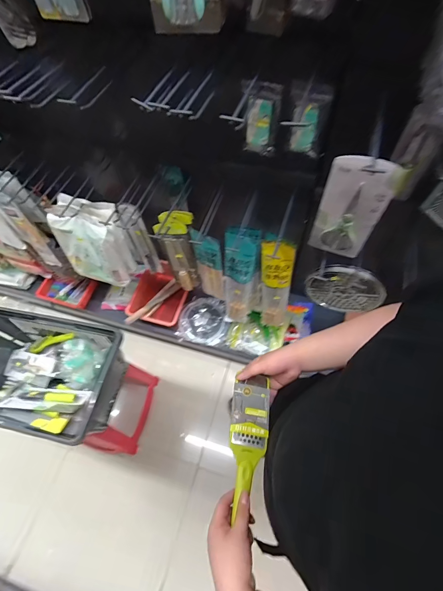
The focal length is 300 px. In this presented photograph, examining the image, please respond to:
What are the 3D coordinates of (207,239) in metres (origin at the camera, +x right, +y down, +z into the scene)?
(-0.041, -0.162, 0.882)

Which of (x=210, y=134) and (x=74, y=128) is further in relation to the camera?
(x=74, y=128)

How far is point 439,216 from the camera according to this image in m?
0.785

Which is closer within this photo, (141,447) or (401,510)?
(401,510)

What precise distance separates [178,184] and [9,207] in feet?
1.953

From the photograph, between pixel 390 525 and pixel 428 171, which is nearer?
pixel 390 525

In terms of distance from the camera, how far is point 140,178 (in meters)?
1.363

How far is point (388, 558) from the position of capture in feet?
1.247

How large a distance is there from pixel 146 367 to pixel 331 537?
192.2 cm

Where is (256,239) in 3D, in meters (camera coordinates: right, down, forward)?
(0.101, -0.160, 0.878)

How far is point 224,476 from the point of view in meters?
1.380

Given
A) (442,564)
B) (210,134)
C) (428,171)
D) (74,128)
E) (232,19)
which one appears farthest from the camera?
(74,128)

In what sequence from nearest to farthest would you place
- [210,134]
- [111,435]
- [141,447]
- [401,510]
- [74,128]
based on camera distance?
[401,510] → [210,134] → [74,128] → [111,435] → [141,447]

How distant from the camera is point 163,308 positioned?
1.534 meters

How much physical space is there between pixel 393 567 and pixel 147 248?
3.455 ft

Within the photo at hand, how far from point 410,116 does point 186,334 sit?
46.35 inches

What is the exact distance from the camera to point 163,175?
42.33 inches

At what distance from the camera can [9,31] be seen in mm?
595

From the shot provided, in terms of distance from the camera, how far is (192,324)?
154.7 cm

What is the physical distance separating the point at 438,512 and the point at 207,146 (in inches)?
39.22

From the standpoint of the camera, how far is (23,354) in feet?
3.351

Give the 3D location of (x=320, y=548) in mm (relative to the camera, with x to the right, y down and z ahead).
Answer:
(127, 324, 390)

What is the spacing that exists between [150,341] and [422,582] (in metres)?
1.470
